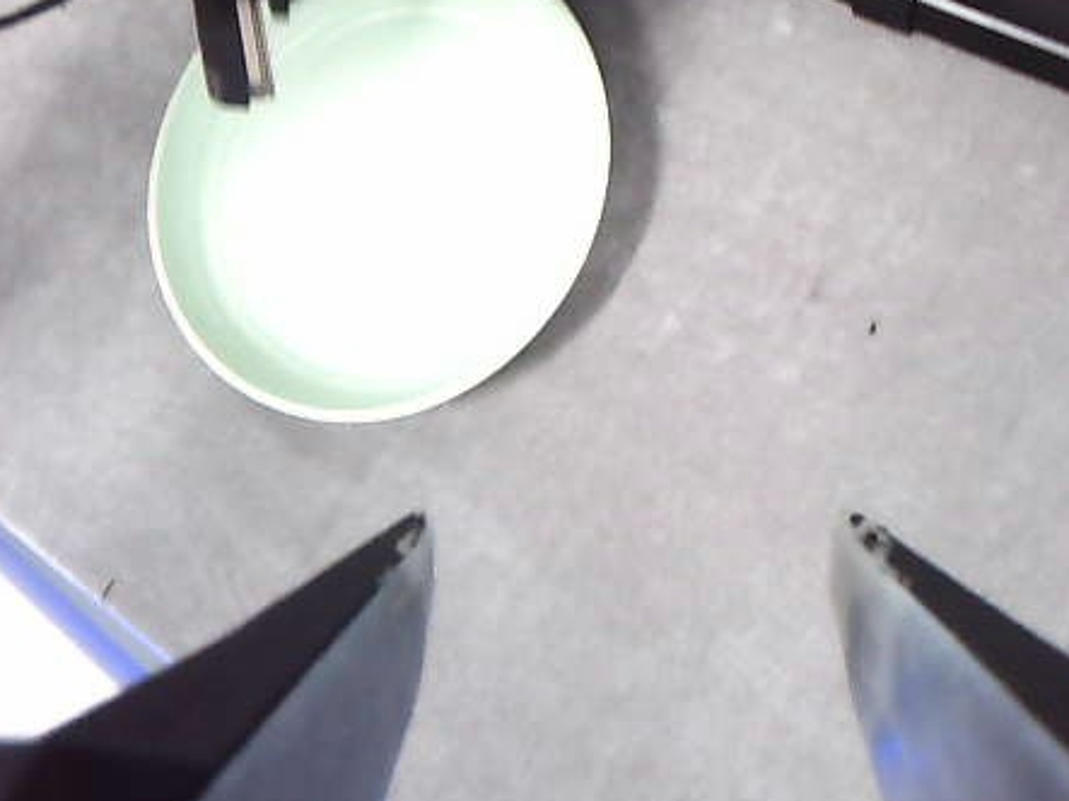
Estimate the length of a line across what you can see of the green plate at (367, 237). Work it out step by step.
Actual span ≈ 19.5 cm
Edge pixels: (176, 322), (591, 59)
Apparent span = sqrt((591 - 176)^2 + (322 - 59)^2) = 491 px
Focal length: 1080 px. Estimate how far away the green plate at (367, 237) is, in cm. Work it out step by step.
Depth = focal length * actual span / apparent span = 1080 * 19.5 / 491 = 42.9 cm
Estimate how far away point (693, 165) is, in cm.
42.0
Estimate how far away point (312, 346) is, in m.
0.451
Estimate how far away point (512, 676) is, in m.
0.404
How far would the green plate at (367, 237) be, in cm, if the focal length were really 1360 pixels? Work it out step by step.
Depth = focal length * actual span / apparent span = 1360 * 19.5 / 491 = 54.0 cm
